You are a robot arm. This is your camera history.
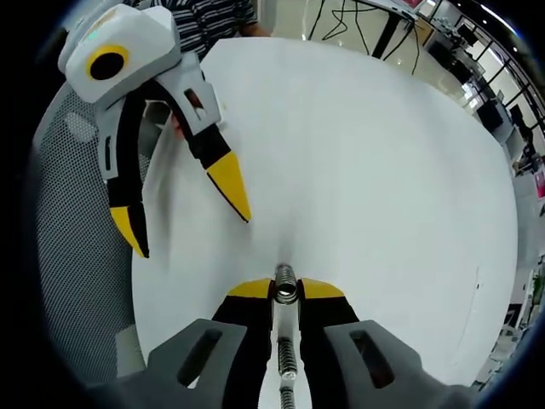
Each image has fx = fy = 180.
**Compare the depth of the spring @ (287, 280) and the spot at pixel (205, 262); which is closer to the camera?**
The spring @ (287, 280) is closest.

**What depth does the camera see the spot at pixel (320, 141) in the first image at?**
That's 198 mm.

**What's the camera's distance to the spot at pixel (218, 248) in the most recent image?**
Depth: 166 mm.

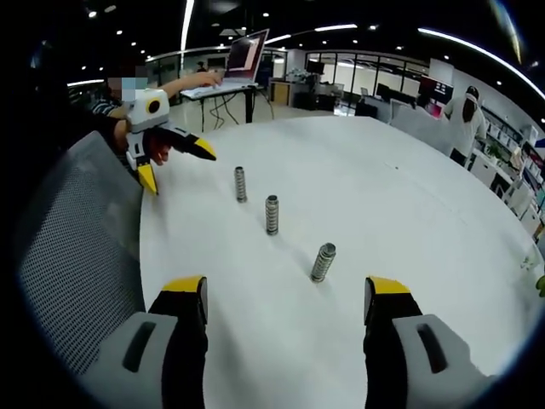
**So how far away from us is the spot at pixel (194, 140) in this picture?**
That's 264 mm.

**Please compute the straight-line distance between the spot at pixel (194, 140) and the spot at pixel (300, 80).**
5133 mm

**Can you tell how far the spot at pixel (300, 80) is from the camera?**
Somewhere near 4145 mm.

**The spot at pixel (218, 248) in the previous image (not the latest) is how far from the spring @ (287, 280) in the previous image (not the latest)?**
Roughly 85 mm.

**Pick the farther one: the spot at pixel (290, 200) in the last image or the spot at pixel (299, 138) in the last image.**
It would be the spot at pixel (299, 138) in the last image.

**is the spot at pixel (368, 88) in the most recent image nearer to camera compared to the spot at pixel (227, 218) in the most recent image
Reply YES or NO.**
NO.

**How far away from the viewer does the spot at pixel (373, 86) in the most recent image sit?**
Somewhere near 3907 mm.

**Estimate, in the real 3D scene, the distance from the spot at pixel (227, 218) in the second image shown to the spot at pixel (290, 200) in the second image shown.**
Best guess: 106 mm.

